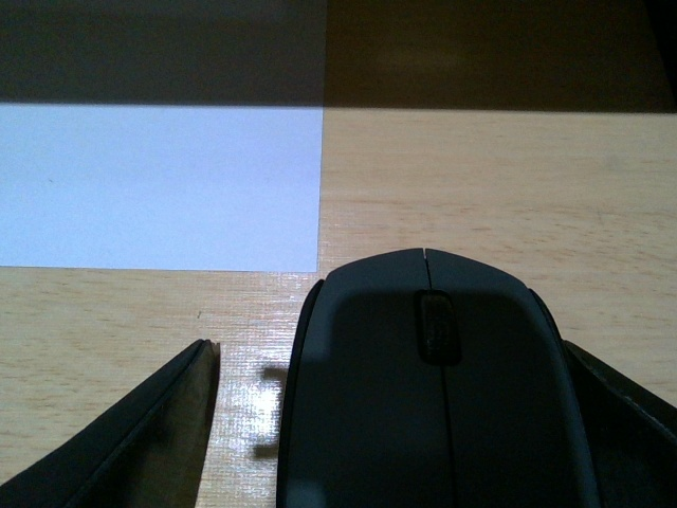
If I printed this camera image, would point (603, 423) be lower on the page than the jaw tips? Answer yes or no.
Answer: Yes.
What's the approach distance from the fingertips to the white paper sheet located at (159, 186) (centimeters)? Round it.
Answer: 4
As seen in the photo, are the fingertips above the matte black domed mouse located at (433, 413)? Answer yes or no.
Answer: Yes.
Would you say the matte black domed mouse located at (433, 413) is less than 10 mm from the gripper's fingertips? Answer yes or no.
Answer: No.
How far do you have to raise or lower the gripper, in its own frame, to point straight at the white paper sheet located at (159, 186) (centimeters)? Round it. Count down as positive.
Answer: -3
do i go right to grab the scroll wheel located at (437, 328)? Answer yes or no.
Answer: Yes.
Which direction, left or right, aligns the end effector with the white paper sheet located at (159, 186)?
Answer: left
